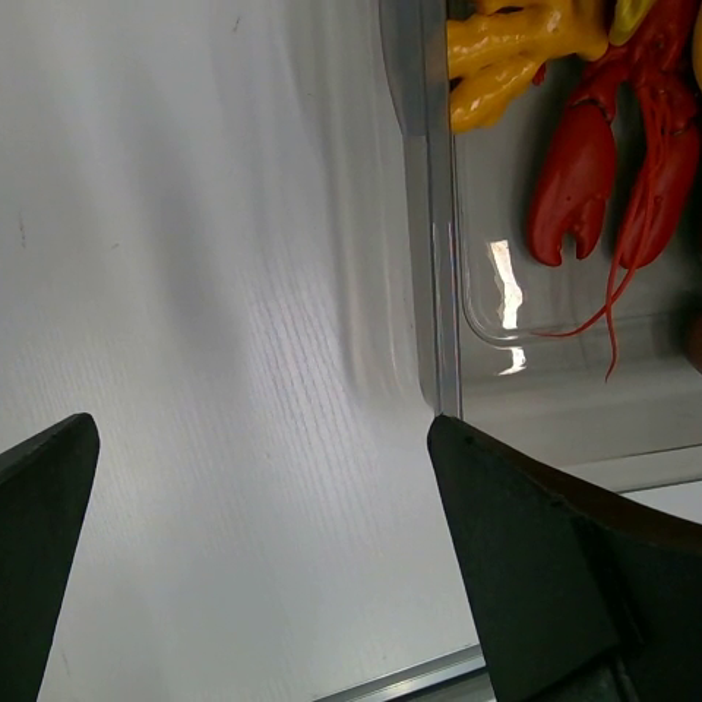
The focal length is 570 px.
How far is the red lobster displaced sideways from the gripper fingers (inches)?
=> 7.0 right
Quick check: fingertips to the red lobster, along the approach axis, how far (inches)? Digits only.
=> 7.8
